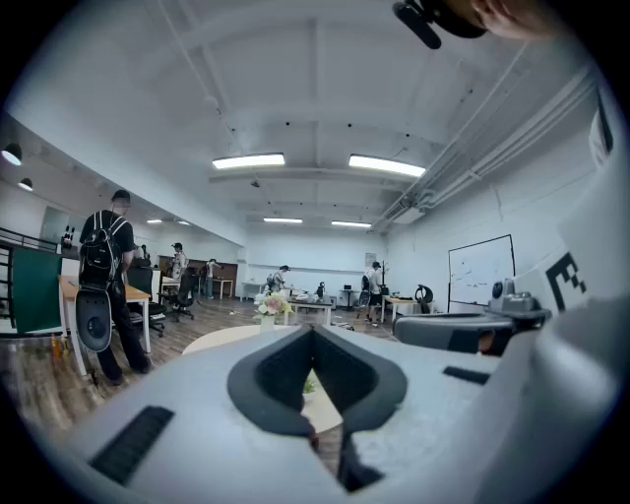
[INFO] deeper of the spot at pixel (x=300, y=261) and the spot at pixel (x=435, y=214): The spot at pixel (x=300, y=261)
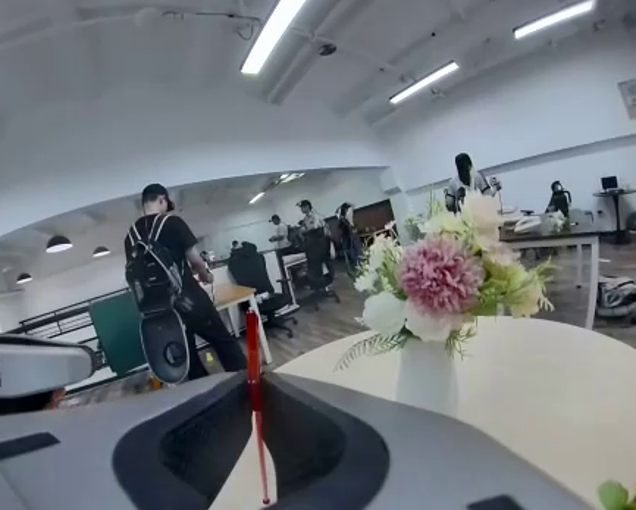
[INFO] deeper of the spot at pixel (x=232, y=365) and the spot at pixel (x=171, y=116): The spot at pixel (x=171, y=116)
